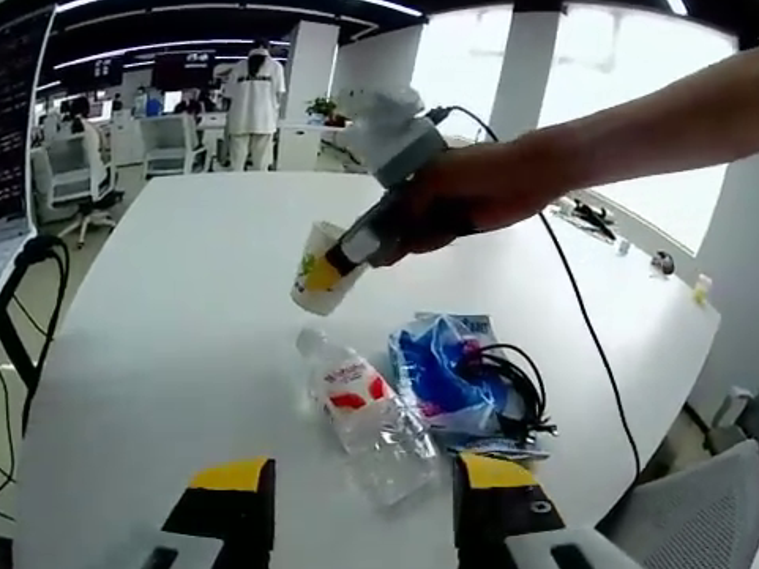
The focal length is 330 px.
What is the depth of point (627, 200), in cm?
186.4
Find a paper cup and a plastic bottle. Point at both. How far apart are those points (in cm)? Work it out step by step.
Paper cup: at (321, 301), depth ≈ 30.7 cm
Plastic bottle: at (384, 438), depth ≈ 23.9 cm
Gap across the image ≈ 12.0 cm
Depth gap = 30.7 - 23.9 = 6.8 cm
Distance = √(gap across the image² + depth gap²) = √(12.0² + 6.8²) = 13.8 cm
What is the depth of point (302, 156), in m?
2.982
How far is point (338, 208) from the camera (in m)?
0.768
